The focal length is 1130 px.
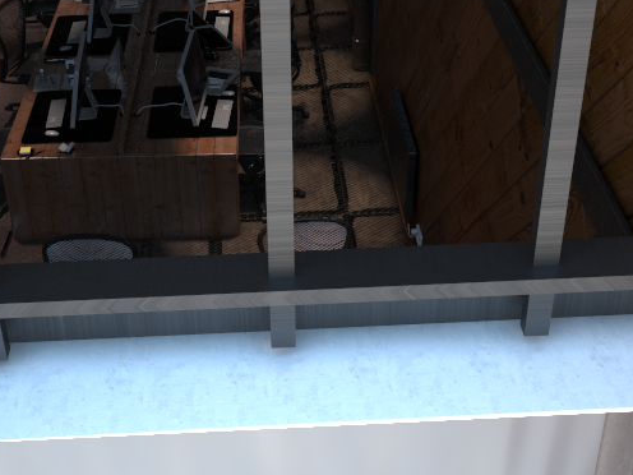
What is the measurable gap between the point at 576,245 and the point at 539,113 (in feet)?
6.55

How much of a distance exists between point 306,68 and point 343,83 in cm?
48

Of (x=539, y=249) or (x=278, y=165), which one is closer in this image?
(x=278, y=165)

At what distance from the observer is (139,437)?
3380mm

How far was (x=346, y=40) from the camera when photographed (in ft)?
37.9

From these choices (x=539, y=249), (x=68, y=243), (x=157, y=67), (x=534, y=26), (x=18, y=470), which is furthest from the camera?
(x=157, y=67)

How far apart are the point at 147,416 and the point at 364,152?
7.24m

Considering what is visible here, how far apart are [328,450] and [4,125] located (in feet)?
24.4

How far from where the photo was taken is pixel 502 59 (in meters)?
5.47

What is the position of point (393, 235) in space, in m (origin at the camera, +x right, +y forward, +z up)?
(0.59, 8.71, 0.02)

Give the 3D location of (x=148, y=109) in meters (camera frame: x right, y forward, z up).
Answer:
(-1.32, 8.85, 1.01)

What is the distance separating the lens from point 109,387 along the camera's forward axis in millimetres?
2697

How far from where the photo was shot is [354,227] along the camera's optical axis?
28.8 ft

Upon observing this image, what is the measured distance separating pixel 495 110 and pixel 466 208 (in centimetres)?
100

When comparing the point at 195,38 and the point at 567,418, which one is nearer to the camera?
the point at 567,418

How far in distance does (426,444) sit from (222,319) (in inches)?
37.9

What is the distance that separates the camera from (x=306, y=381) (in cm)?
272

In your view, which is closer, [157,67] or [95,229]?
[95,229]

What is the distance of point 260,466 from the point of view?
3.49 m

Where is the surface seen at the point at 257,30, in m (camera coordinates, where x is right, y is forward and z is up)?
(-0.62, 11.79, 2.17)

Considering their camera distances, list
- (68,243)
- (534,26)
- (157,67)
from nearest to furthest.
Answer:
1. (534,26)
2. (68,243)
3. (157,67)

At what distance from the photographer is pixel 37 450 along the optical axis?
3.38 metres

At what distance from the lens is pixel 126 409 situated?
8.65 ft
